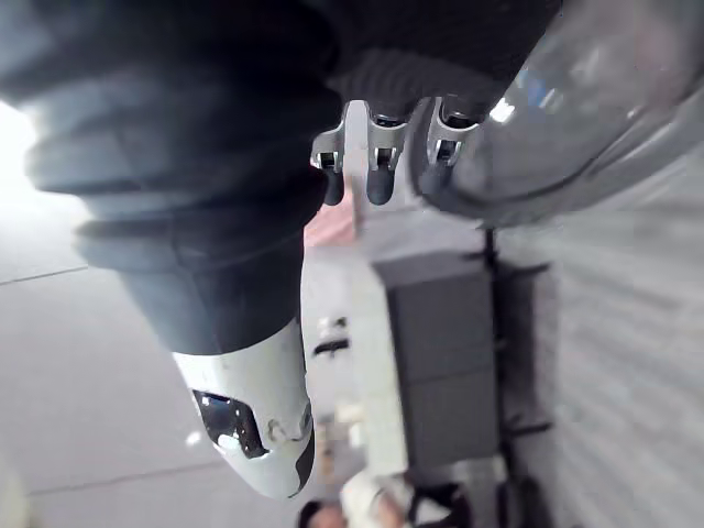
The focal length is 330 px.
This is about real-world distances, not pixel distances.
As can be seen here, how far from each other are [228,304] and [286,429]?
0.064m

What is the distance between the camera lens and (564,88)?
0.842 feet

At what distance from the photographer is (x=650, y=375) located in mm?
778

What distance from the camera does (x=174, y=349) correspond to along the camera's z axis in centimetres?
8.3

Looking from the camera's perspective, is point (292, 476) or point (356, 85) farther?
point (292, 476)

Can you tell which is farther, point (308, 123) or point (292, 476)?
point (292, 476)

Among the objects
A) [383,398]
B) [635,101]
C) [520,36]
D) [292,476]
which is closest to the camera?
[520,36]

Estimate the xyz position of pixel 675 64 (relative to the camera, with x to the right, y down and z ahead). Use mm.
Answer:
(250, -159, 240)

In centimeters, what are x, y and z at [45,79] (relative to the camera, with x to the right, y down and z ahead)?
(-3.8, -2.5, 4.2)

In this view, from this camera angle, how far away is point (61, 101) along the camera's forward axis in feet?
0.143

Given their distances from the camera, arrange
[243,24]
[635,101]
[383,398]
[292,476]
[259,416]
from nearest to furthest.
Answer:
[243,24] < [259,416] < [292,476] < [635,101] < [383,398]

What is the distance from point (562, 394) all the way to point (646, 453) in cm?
29.3

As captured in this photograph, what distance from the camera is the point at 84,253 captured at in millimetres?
61

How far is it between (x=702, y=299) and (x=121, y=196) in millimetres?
947

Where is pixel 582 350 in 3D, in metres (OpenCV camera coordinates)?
(0.710, 0.220, 0.983)

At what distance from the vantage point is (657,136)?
260 mm

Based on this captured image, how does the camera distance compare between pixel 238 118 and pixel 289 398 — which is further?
pixel 289 398

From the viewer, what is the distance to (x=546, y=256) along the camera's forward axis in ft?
3.567

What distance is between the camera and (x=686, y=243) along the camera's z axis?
0.650 m

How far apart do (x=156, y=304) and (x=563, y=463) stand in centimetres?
150.4

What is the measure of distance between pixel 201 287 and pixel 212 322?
0.043 feet

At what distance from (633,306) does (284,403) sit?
100.3cm

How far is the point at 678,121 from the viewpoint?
0.252m
